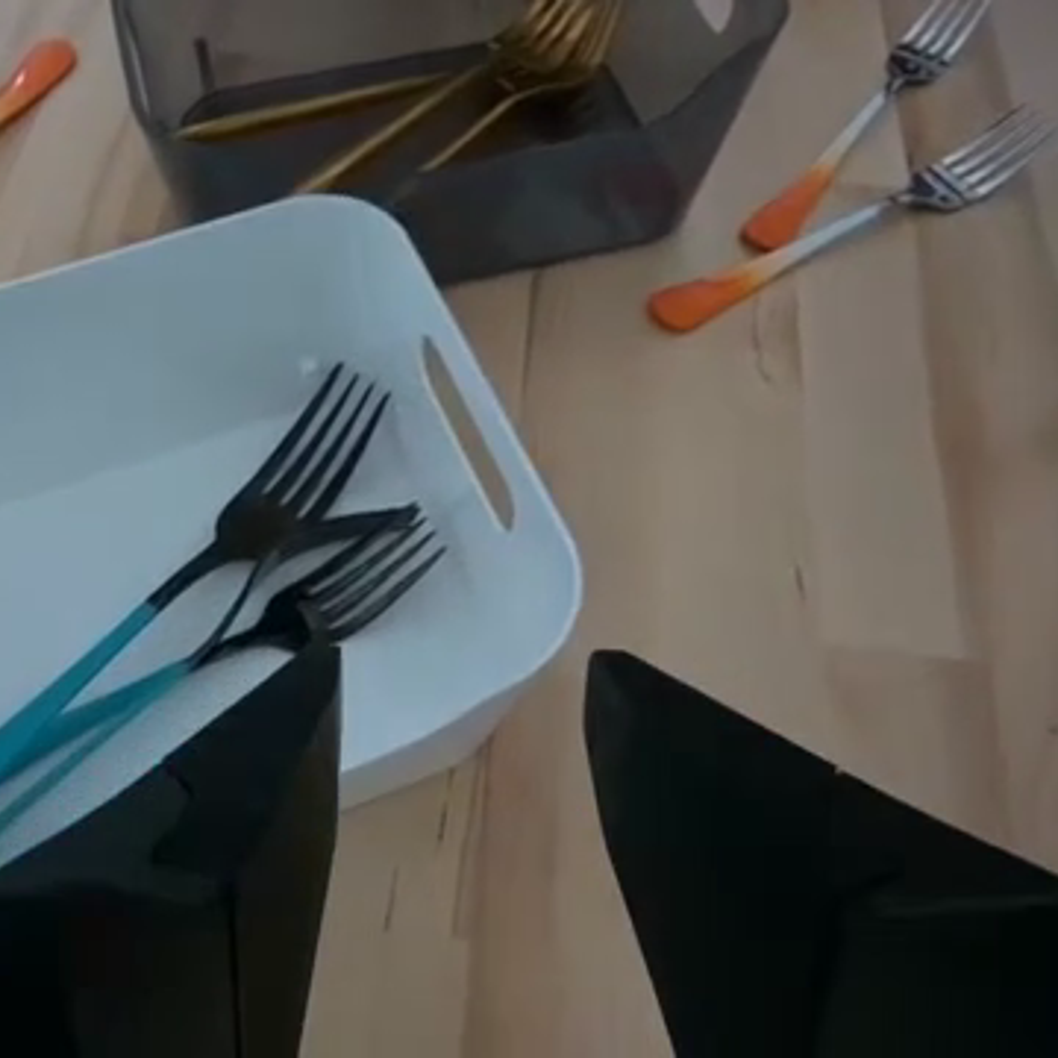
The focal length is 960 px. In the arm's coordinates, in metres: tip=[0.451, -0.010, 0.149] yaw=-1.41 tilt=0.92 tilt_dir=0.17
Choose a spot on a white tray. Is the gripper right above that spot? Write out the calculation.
White tray: pixel (39, 386)
Where the gripper would land: (445, 940)
Gap right in the image ≈ -0.107 m
Gap up in the image ≈ 0.131 m
Image right, in the arm's axes = (cos(yaw), sin(yaw)) = (cos(-1.41), sin(-1.41)) = (0.160, -0.987)
Image up, in the arm's axes = (-sin(yaw), cos(yaw)) = (0.987, 0.160)
Move = gap right × image right + gap up × image up = -0.107 × (0.160, -0.987) + 0.131 × (0.987, 0.160) = (0.112, 0.127) m
New position = tip + move = (0.451, -0.010) + (0.112, 0.127) = (0.563, 0.117) m
Length of the move = √(0.112² + 0.127²) = 0.169 m
Lined up (within 0.02 m)? 0.169 ≥ 0.02, so no
